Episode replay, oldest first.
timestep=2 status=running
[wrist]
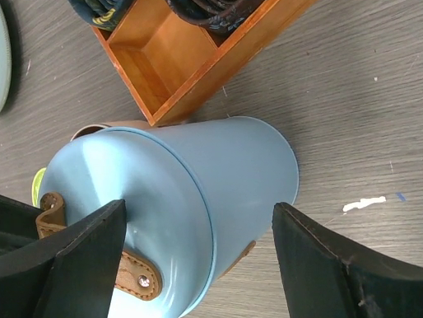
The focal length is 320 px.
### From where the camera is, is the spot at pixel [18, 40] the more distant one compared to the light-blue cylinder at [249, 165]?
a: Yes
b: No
a

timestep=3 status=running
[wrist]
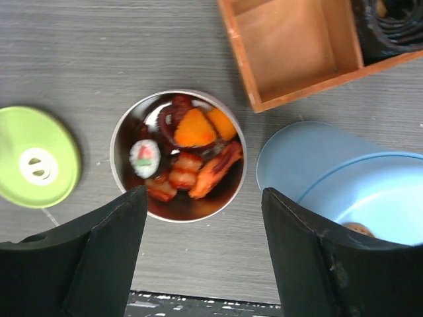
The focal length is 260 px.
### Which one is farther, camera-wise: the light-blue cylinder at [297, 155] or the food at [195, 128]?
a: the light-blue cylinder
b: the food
b

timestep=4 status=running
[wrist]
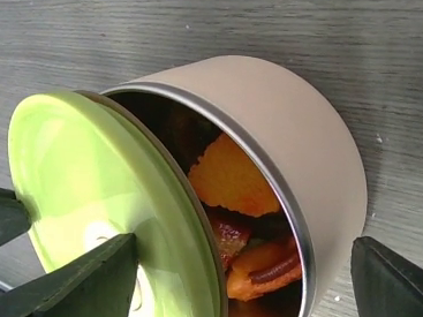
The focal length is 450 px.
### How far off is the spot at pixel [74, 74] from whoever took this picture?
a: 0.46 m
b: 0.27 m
b

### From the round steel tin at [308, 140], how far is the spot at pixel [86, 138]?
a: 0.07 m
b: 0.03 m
a

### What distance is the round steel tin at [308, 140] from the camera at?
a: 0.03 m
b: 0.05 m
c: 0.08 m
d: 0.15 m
d

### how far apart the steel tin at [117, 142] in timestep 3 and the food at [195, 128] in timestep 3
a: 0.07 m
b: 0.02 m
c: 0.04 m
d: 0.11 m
a

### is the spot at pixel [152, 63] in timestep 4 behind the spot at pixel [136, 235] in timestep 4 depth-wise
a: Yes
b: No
a

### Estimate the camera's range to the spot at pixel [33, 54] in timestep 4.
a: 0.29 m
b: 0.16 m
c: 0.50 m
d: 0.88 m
a

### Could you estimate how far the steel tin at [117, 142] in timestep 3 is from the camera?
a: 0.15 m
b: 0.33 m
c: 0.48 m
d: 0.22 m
d

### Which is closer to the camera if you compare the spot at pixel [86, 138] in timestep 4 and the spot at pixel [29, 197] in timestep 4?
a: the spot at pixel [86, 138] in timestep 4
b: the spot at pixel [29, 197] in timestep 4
a

